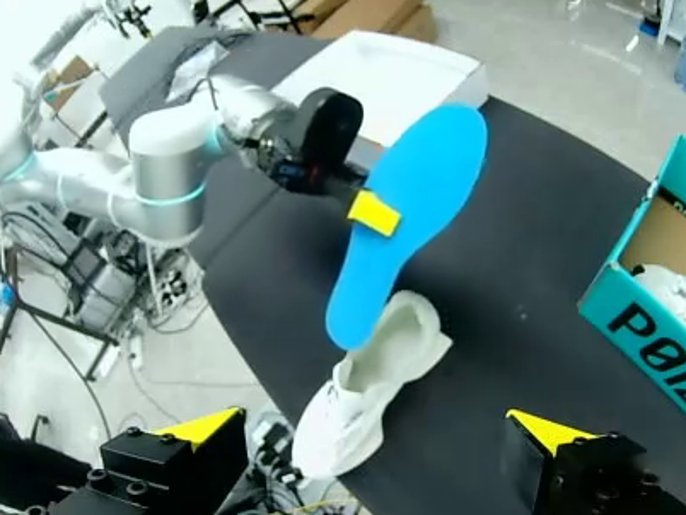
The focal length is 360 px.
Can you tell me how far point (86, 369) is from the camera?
187.3cm

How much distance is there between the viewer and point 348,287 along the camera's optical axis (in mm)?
352

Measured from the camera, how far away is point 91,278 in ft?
5.41

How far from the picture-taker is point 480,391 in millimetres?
438

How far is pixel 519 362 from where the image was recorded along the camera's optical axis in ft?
1.43

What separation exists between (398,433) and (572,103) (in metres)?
1.87

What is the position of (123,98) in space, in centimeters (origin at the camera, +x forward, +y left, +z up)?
(157.9, 121.2, 89.2)

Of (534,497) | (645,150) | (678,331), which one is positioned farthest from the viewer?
(645,150)

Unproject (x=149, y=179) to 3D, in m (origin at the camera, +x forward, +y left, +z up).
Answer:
(0.396, 0.240, 0.099)

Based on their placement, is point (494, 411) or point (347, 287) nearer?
point (347, 287)

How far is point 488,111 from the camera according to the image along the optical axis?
0.65 meters

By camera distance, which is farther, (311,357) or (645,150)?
(645,150)

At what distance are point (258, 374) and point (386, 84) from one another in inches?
26.66

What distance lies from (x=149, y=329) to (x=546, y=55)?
2.82 m

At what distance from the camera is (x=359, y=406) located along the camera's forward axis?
0.38 meters

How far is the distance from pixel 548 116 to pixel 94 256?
2471 mm

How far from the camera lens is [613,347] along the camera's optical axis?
15.36 inches

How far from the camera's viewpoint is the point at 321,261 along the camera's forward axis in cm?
62.2

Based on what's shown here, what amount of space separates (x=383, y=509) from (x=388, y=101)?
2.532 ft

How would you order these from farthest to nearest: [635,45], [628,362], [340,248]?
[635,45] → [340,248] → [628,362]

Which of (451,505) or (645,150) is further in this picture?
(645,150)

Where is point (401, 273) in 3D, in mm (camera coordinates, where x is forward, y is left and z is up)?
(558, -91, -25)

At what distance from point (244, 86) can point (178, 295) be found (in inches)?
61.04
